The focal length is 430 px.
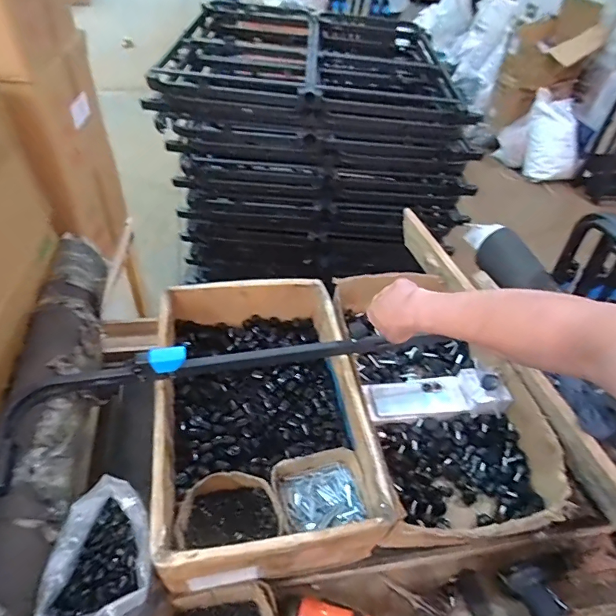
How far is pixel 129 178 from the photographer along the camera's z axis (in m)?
2.223

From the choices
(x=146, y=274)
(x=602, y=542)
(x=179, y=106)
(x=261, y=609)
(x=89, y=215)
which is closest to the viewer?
(x=261, y=609)

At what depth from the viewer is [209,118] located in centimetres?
144.3

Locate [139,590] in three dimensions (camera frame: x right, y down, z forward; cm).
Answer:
(-21.9, 36.8, 56.2)

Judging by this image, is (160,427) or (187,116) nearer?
(160,427)

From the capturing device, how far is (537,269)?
1.059 metres

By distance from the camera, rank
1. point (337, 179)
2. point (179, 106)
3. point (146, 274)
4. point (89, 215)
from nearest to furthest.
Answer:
1. point (89, 215)
2. point (179, 106)
3. point (337, 179)
4. point (146, 274)

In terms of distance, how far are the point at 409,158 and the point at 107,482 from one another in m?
1.356

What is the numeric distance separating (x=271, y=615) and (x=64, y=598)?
29.0 centimetres

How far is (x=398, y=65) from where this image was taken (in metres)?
1.882

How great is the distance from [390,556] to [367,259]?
4.006 ft

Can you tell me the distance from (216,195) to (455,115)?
86.6cm

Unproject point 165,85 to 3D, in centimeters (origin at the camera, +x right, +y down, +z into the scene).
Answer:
(-44.5, -69.3, 134.8)

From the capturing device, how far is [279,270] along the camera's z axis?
185.1 centimetres

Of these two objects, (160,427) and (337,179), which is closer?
(160,427)

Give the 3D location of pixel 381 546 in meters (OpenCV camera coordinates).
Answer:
(0.131, 0.427, 0.772)

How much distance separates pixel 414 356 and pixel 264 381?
362 mm

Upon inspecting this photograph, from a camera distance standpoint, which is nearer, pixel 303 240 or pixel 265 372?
pixel 265 372

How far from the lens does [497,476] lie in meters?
0.823

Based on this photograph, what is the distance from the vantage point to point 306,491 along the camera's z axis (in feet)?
2.548

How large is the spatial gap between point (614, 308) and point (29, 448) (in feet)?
2.520

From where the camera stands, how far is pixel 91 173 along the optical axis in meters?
1.024

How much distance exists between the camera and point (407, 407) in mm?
879
